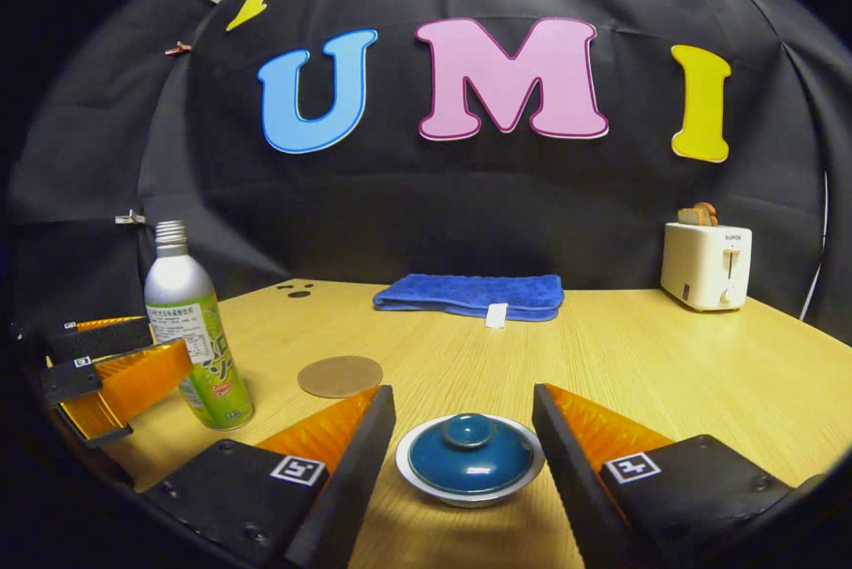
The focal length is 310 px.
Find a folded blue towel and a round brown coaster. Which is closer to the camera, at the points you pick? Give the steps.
Folded blue towel: pixel (470, 294), depth ≈ 61.5 cm
Round brown coaster: pixel (339, 376), depth ≈ 29.9 cm
Comparison: 29.9 < 61.5
Closer: round brown coaster
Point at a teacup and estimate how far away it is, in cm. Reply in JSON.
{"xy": [470, 459], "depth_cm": 12.1}
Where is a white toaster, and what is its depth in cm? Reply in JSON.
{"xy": [705, 266], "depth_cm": 41.7}
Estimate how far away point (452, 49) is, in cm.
50.8
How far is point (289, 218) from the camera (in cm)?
72.2
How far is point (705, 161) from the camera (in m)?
0.50
